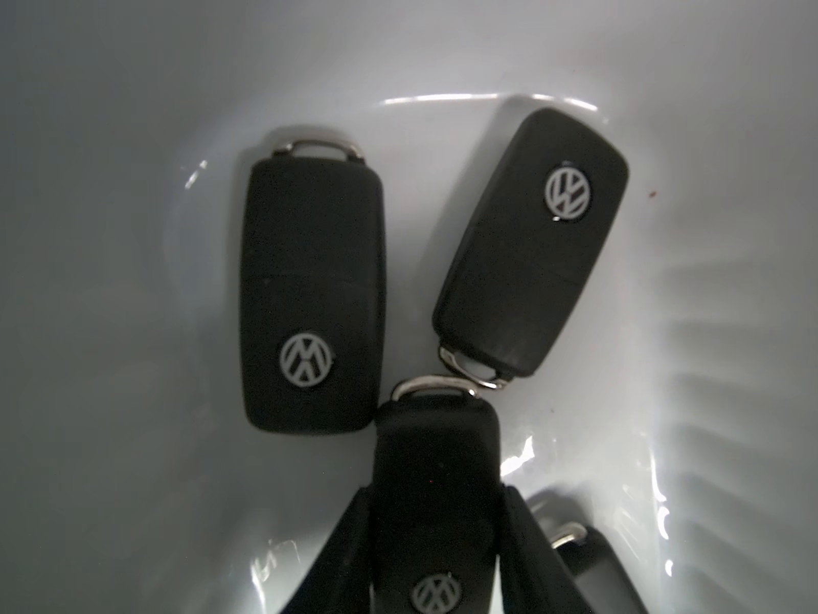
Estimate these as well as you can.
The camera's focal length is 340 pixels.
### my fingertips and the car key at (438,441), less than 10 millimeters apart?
no

